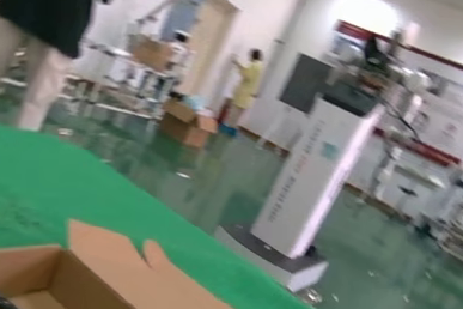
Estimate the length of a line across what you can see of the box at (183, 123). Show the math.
Actual size ≈ 58.5 cm
Edges: (165, 114), (209, 137)
Apparent size = √((209 - 165)² + (137 - 114)²) = 50 px
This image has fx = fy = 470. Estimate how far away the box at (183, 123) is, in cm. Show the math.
Distance from the camera = focal length × actual size / apparent size = 470 × 58.5 / 50 = 549.9 cm
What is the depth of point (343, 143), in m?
2.379
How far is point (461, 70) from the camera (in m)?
5.912
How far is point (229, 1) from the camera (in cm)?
618.4
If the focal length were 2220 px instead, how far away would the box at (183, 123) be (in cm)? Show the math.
Distance from the camera = focal length × actual size / apparent size = 2220 × 58.5 / 50 = 2597.4 cm
